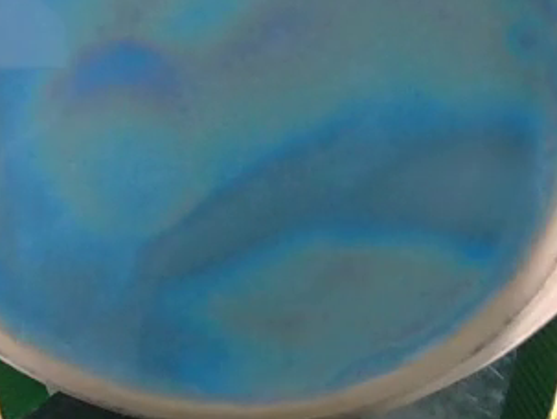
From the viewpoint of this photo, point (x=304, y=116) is 8.1 centimeters away.
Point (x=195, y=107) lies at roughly 8.1 centimeters from the camera.
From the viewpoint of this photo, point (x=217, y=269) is 8.8 centimeters away.
